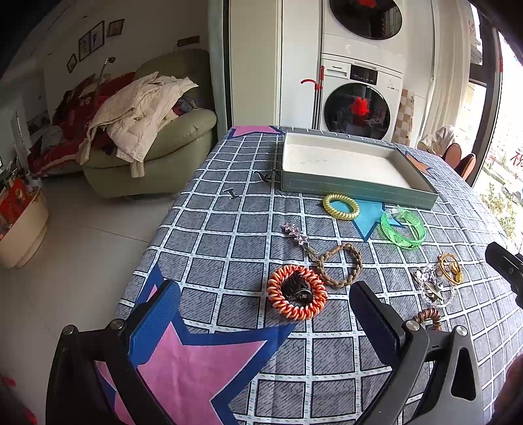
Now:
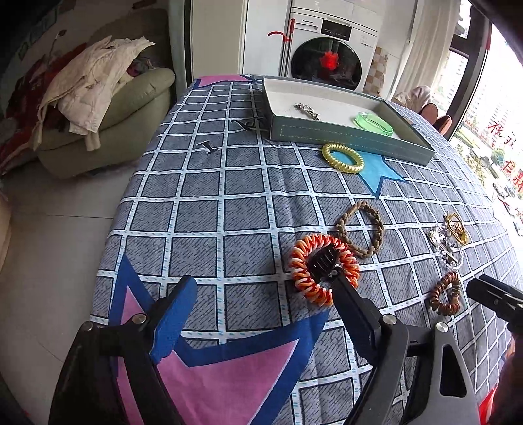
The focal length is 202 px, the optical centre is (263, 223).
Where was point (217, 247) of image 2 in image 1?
[223, 268]
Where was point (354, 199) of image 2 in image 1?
[341, 242]
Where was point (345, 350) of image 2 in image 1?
[304, 358]
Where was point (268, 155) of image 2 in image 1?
[276, 204]
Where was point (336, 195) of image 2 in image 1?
[325, 238]
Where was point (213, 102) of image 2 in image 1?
[243, 153]
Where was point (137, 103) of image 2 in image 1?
[180, 142]
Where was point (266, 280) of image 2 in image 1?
[253, 295]
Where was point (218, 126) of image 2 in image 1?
[242, 176]
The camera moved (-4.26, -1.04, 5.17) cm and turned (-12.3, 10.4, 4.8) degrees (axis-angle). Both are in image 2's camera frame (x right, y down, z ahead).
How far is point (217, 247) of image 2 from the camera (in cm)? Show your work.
Same point in image 1: (223, 268)
Lens distortion: small
With the camera's turn undone = (223, 268) rotated by (12.3, -10.4, -4.8) degrees = (187, 230)
Disparity in x = 187 - 217 = -30 px
Pixels from centre = 187 - 263 = -76 px
Depth = (focal length · move right - pixels from centre · move ahead) / disparity = (202 · (-4.26) - (-76) · 5.17) / (-30) = (-860.52 - (-392.92)) / (-30) = -467.6 / (-30) = 15.6 cm
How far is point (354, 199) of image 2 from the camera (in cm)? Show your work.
Same point in image 1: (341, 242)
Lens distortion: too large to triangulate
Depth by eye ≈ 19.1 cm
